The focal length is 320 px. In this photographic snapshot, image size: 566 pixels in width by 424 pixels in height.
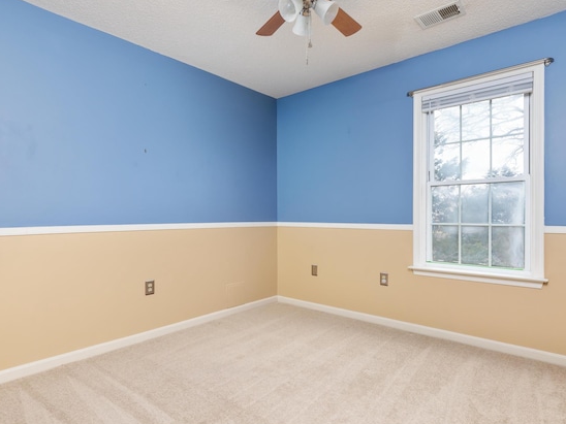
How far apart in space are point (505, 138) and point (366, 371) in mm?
2189

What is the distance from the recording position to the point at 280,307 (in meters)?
3.85

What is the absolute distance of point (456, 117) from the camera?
2.93 m

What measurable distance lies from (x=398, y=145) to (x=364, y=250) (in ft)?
3.63

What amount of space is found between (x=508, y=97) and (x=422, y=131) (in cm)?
68

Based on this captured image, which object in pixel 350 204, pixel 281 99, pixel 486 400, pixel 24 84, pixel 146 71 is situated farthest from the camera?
pixel 281 99

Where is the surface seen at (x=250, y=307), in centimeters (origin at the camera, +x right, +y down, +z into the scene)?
(-38, 113, 377)

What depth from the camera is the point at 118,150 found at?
8.95 feet

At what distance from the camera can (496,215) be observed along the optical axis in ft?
8.86

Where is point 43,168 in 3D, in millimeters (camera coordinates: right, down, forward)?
(-1713, -309, 2335)

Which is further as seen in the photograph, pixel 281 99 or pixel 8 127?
pixel 281 99

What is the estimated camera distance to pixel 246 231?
12.4ft

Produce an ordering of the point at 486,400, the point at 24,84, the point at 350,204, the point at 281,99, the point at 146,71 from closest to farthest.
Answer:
the point at 486,400 → the point at 24,84 → the point at 146,71 → the point at 350,204 → the point at 281,99

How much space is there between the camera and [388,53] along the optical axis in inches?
117

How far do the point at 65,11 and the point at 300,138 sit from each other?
2431 mm

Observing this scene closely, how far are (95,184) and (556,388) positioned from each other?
3548mm

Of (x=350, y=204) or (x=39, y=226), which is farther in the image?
(x=350, y=204)

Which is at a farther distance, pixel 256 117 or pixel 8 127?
pixel 256 117

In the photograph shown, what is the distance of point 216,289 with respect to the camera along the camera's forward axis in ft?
11.3

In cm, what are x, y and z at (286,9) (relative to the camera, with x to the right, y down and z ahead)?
(2, -117, 190)

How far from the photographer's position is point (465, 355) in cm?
249

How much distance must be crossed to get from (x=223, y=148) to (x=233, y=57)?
36.1 inches

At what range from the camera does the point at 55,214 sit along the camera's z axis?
238 centimetres
